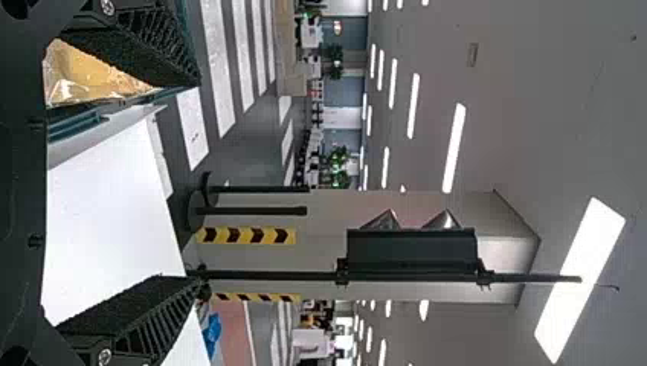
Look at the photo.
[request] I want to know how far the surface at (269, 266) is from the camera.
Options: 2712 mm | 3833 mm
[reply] 2712 mm
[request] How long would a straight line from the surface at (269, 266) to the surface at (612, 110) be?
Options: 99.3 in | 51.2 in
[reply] 99.3 in
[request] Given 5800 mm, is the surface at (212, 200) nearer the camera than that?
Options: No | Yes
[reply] Yes
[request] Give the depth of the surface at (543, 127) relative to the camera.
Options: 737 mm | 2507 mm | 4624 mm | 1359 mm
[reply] 2507 mm
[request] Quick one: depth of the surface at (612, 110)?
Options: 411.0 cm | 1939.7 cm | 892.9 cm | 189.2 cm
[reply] 189.2 cm
